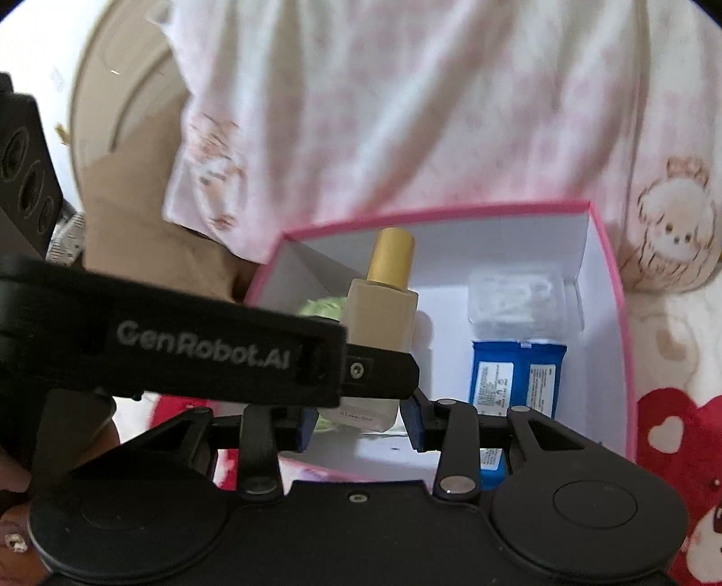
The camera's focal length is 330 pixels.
What is the depth value of the surface at (x=349, y=123), in meters? Roughly is fine. Digits only. -> 0.27
What is the depth value of the surface at (x=579, y=298), in meters? Roughly is fine. Digits only. -> 0.26
What is the depth value of the brown cushion at (x=149, y=252), in meters? Roughly is fine. Digits only. -> 0.46
What is the depth value of the surface at (x=331, y=363), in meters? Roughly is fine. Digits only. -> 0.07
What is the depth value of the surface at (x=602, y=162), in meters? Roughly is fine. Digits only. -> 0.19
What is the depth value of the surface at (x=318, y=381), in meters? Roughly is fine. Digits only. -> 0.07
Quick check: how far is the surface at (x=579, y=298) from the brown cushion at (x=149, y=252), in meters? Roughly is fine. Digits only. -> 0.58
The surface at (x=325, y=364) and the surface at (x=468, y=228): how much farther off is the second one, in meters? Roughly is fine. Digits only. -> 0.19
